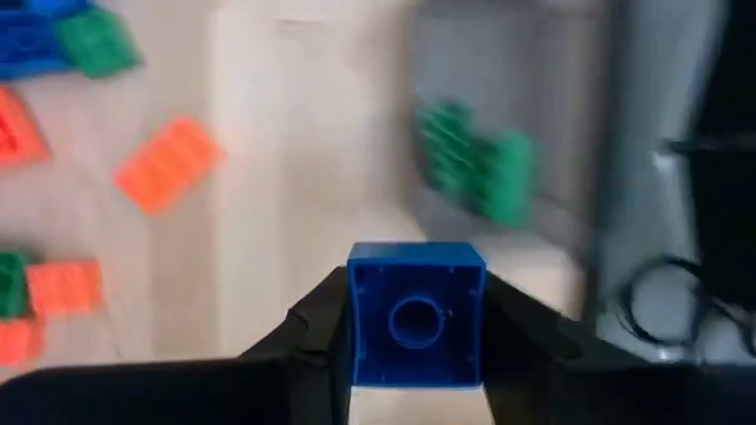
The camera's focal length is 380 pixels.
[INFO] the blue block at column 416, row 281 camera distance: 87 mm
[INFO] the green block at column 14, row 293 camera distance: 246 mm
[INFO] the orange block at column 180, row 154 camera distance: 251 mm
